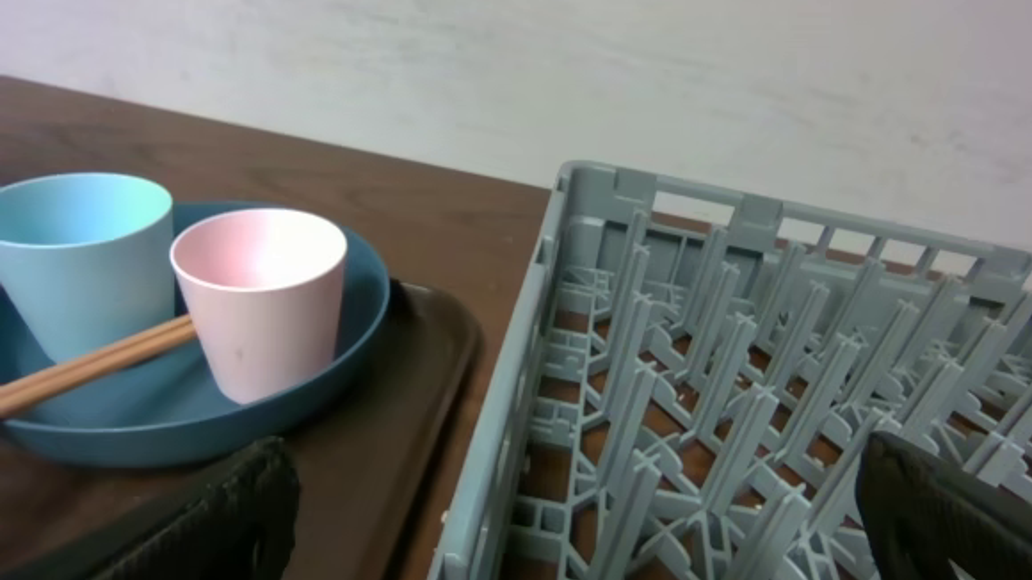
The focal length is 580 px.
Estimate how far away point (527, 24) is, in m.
0.532
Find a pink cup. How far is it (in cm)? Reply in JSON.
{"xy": [258, 257], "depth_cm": 30.3}
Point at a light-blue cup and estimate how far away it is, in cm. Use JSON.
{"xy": [84, 221], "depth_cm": 29.5}
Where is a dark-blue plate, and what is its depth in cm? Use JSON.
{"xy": [145, 436], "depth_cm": 22.3}
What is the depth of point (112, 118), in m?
0.572
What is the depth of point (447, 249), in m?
0.471
